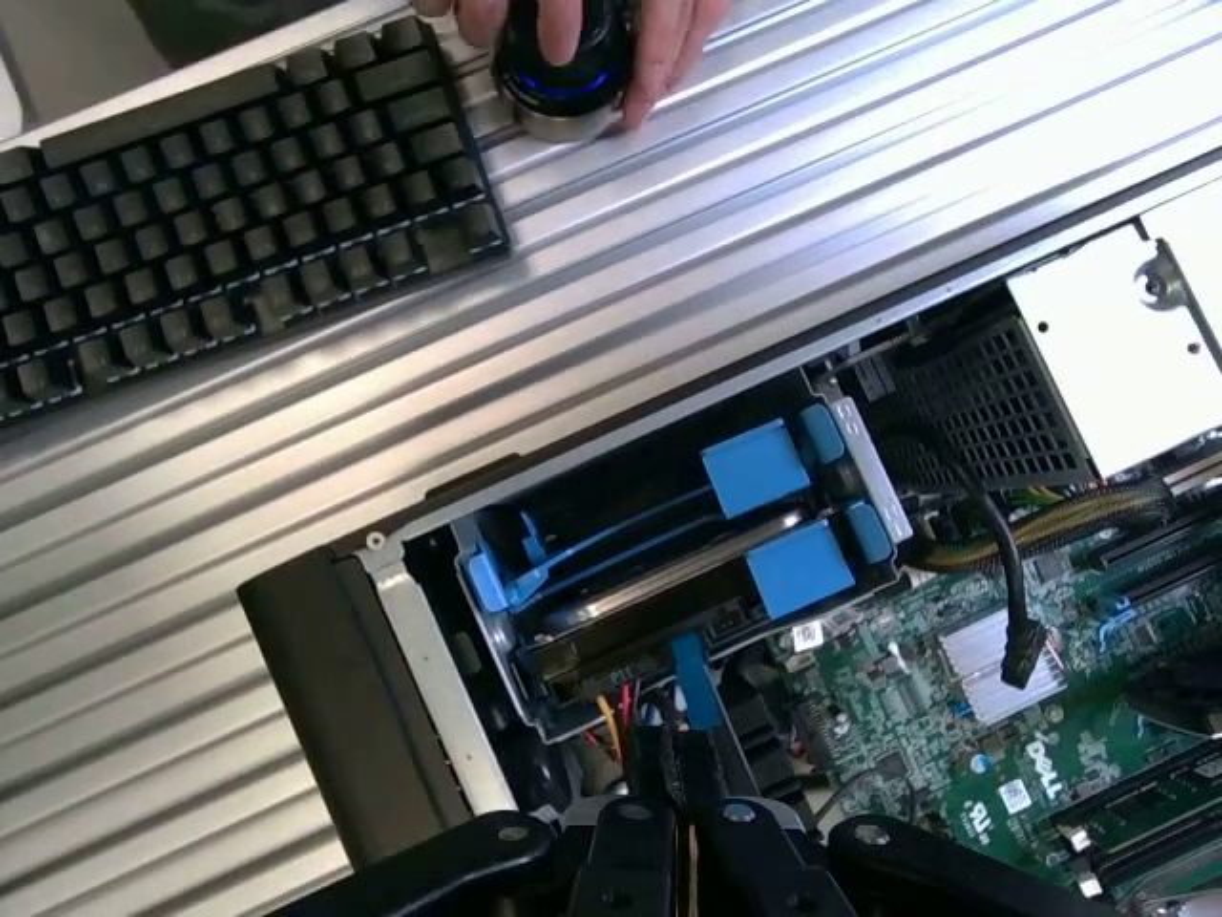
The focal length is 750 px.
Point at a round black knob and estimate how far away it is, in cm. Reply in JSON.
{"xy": [558, 75], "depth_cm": 35.7}
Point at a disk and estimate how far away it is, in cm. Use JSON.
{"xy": [667, 575], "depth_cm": 22.1}
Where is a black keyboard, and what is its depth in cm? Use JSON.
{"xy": [210, 213], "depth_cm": 34.9}
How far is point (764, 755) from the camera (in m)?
0.271
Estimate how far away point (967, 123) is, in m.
0.392
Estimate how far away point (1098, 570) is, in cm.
34.6
